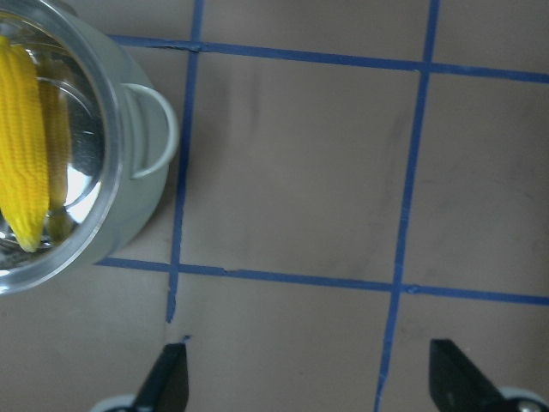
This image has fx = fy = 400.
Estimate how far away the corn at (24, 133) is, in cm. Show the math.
Real size ≈ 17.5 cm
Edges: (24, 51), (24, 250)
Apparent size = 250 − 51 = 199 px
Depth = focal length × real size / apparent size = 400 × 17.5 / 199 = 35.2 cm
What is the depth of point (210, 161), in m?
0.423
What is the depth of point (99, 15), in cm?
40.9
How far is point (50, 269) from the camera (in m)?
0.303
